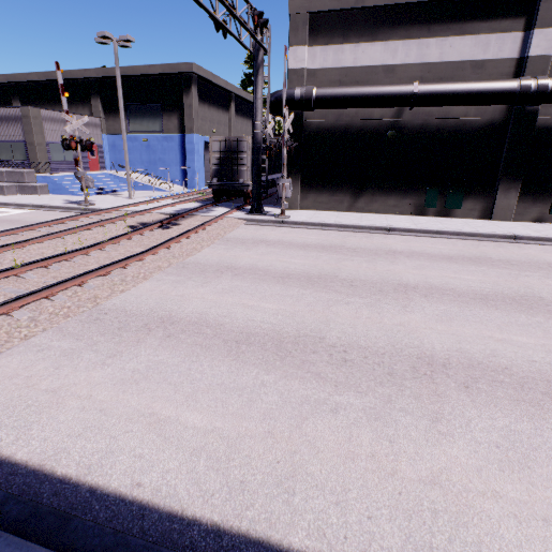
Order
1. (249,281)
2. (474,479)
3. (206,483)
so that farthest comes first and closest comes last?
(249,281) → (474,479) → (206,483)

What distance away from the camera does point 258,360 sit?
5.76 m

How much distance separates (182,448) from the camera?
3.97 m

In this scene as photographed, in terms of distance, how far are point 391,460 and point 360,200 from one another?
17339 millimetres

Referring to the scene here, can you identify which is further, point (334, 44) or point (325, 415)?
point (334, 44)

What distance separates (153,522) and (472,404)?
14.1 feet

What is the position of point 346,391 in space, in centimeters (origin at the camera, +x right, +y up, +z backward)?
(102, -168, -510)

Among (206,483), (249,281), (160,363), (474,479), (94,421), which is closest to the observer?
(206,483)

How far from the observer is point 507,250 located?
44.5ft

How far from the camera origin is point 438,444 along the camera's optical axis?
4259 mm

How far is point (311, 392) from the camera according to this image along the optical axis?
5.04m

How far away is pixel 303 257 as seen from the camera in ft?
38.5

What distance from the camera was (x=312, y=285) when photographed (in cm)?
922

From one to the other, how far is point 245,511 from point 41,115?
33550 mm

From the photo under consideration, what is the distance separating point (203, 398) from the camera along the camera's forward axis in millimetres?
4808

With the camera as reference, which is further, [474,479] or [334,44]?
[334,44]

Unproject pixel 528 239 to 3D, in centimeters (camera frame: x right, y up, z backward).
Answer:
(1054, 154, -1495)

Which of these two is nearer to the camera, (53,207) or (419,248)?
(419,248)

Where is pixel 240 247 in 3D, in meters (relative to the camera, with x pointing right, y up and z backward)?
(-1.36, 1.10, -12.89)

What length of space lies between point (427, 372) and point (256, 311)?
11.5 feet

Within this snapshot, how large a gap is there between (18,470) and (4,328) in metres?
3.60

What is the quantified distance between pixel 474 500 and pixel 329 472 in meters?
1.42

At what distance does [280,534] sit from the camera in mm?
3148
